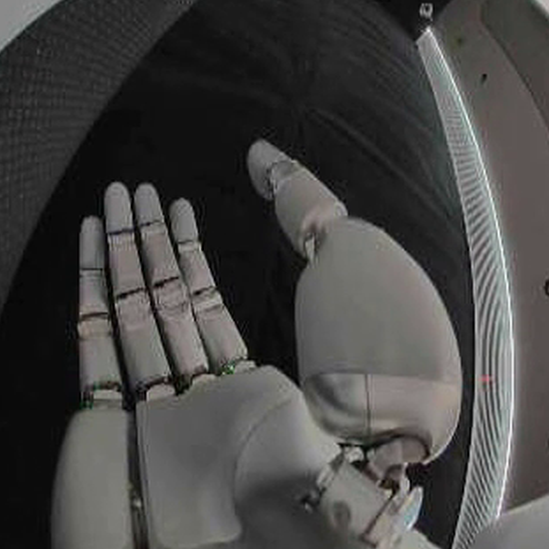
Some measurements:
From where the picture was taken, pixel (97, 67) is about seven inches away.
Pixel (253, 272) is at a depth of twenty-five inches.
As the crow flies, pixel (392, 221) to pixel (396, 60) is forty-nine inches.
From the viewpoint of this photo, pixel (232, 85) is twenty-eight inches away.
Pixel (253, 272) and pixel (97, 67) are twenty inches apart.
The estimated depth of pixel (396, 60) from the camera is fifty-four inches.
